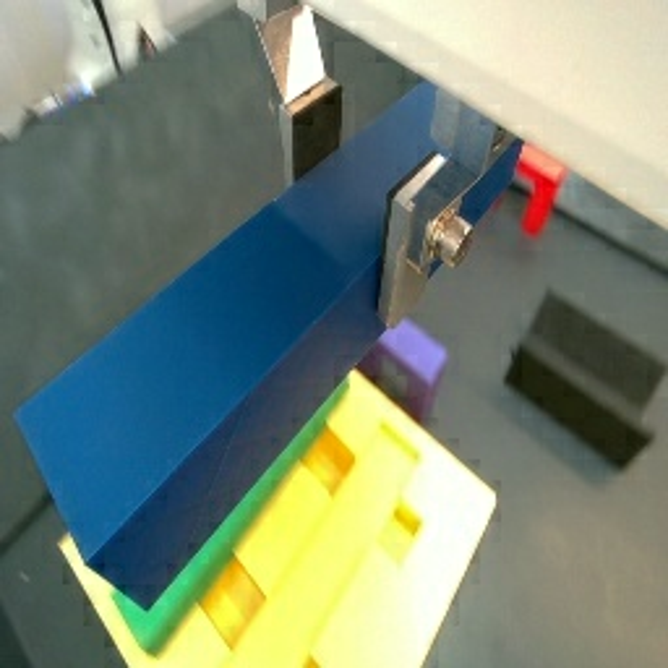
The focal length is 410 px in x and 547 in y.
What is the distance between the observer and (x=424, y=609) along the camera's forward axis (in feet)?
0.902

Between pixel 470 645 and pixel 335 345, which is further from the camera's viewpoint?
pixel 470 645

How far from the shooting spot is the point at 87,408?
93 millimetres

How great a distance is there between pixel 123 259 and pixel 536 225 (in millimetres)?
483

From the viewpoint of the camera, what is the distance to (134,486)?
8.6cm

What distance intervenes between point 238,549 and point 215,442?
0.222m

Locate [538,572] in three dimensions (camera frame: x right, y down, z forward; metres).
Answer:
(0.176, 0.147, 0.336)

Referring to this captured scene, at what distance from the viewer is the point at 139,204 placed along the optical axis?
1.343 feet

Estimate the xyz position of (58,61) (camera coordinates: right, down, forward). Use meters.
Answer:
(-0.536, -0.415, 0.811)

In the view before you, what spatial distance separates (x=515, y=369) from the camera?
0.404 m

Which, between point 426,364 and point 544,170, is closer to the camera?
point 426,364

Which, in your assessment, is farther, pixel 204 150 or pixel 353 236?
pixel 204 150

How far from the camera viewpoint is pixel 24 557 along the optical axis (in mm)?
344

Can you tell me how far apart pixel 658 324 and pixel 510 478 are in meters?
0.246

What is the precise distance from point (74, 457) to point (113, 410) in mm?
11

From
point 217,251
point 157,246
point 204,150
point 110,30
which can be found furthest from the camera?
point 110,30

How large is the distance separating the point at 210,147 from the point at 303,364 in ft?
1.303

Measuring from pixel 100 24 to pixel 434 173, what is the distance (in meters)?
0.529

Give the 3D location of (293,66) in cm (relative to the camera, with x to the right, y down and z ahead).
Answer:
(-1.0, -6.1, 12.3)

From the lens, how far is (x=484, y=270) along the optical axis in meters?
0.498

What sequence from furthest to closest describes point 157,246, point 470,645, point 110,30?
point 110,30
point 157,246
point 470,645

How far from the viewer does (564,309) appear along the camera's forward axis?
425 millimetres

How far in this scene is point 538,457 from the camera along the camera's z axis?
0.383 meters
